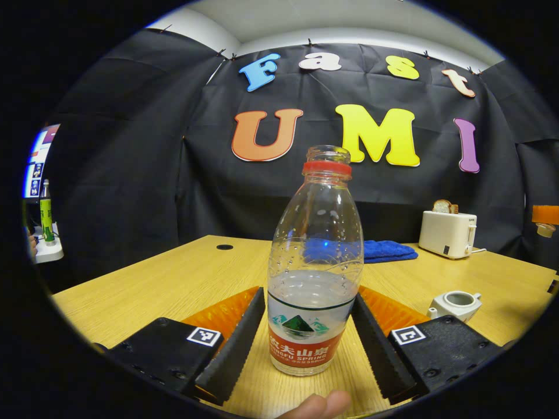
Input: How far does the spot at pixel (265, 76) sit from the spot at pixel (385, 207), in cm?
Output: ~94.1 centimetres
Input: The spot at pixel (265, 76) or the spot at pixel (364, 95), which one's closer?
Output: The spot at pixel (364, 95)
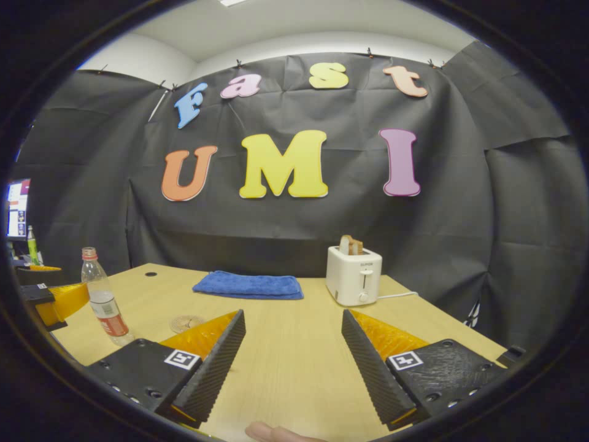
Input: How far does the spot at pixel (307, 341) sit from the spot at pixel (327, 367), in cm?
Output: ~9.3 centimetres
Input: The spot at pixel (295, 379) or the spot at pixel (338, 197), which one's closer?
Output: The spot at pixel (295, 379)
